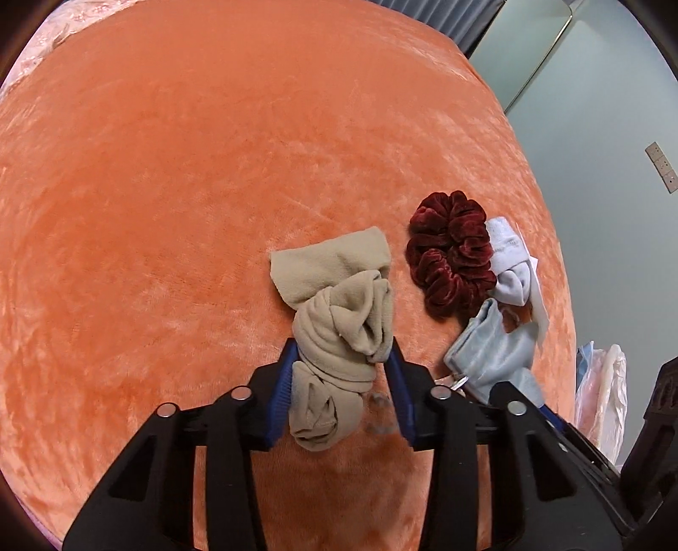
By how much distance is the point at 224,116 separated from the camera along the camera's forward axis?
176 millimetres

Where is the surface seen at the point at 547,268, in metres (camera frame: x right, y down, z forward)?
(0.250, -0.009, 0.241)

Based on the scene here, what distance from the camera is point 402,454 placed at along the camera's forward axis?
0.407 feet

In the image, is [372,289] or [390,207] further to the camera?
[390,207]

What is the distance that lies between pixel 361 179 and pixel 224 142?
0.362 feet

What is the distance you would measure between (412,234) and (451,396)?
134 mm

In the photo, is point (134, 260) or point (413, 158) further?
point (413, 158)

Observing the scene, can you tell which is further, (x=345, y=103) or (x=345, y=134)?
(x=345, y=103)

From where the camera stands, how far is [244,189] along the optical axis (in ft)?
0.513

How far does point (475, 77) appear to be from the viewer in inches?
19.56

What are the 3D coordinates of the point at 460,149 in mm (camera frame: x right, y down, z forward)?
(146, -152, 265)

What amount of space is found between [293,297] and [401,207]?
0.115 m

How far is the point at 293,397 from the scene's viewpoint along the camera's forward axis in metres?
0.096

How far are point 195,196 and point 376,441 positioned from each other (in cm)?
18.3

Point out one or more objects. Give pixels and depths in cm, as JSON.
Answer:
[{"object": "light blue plush pouch", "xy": [487, 352], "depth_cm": 12.9}, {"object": "orange plush bed cover", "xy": [169, 169], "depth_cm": 14.4}]

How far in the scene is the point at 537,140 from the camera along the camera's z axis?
112.4cm

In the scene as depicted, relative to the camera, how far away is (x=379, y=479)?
0.376ft

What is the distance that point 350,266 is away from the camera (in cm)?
12.0
